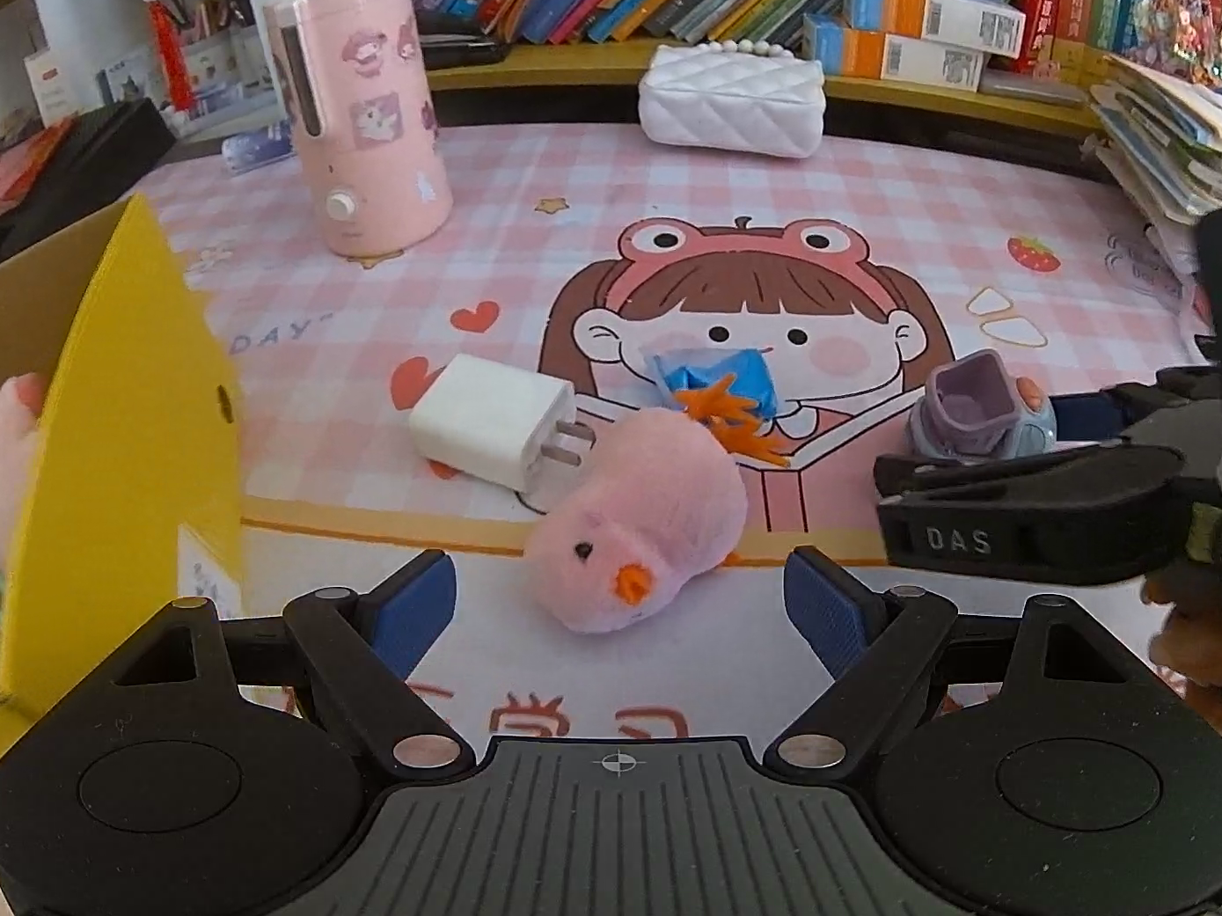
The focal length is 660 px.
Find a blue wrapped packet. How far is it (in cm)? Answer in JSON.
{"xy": [711, 374], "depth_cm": 24.3}
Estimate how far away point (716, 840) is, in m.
0.048
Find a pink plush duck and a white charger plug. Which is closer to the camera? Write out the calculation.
Pink plush duck: pixel (642, 538), depth ~ 17.8 cm
White charger plug: pixel (493, 429), depth ~ 22.7 cm
Depths: 17.8 < 22.7
Closer: pink plush duck
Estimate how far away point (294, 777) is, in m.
0.052
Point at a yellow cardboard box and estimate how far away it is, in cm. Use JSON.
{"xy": [136, 428], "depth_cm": 16.1}
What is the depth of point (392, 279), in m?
0.335
